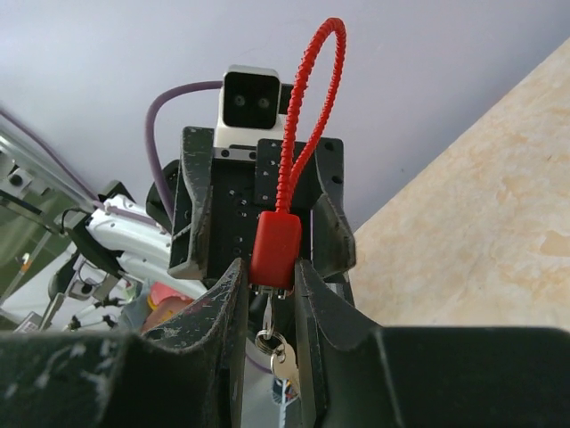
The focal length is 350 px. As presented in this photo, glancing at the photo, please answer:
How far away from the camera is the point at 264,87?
25.2 cm

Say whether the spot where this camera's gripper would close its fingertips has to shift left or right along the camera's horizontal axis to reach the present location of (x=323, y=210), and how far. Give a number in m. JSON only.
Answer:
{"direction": "right", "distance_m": 0.026}

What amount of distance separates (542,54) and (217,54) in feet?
1.883

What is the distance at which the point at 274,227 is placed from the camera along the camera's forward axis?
0.143 meters

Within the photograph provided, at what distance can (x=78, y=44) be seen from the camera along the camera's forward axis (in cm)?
62.8

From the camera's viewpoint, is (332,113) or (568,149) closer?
(568,149)

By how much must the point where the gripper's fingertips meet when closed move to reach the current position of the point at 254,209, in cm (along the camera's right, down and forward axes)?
(-1.6, -2.5, 7.9)

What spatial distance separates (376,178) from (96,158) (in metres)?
0.582

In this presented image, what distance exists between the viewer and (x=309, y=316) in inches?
3.68

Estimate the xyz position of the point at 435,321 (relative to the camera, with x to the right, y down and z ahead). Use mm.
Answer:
(169, 117, 389)

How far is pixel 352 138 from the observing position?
68.9cm

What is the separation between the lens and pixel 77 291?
2.788 ft

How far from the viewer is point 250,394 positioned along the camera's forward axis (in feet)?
1.950

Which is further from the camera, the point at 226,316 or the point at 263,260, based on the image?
the point at 263,260

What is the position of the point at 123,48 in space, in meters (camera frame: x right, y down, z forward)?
(-0.294, -0.306, 0.629)

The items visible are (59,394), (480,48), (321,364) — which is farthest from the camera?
(480,48)

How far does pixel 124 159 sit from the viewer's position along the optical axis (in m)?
0.720

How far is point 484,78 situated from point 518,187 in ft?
1.021

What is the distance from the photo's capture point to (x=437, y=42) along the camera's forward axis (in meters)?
0.610

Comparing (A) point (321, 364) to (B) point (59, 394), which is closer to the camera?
(B) point (59, 394)

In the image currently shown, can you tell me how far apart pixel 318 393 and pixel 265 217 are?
7.7 cm

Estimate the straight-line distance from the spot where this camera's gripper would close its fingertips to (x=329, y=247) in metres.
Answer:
0.043

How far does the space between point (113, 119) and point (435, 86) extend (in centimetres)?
62.2

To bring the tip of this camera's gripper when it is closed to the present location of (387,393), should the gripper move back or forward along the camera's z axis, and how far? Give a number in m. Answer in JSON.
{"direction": "back", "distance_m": 0.108}

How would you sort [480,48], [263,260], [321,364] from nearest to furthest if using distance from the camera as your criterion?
[321,364], [263,260], [480,48]

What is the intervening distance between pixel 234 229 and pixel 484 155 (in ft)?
1.486

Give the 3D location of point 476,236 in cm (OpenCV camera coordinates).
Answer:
(23.3, 2.4, 42.3)
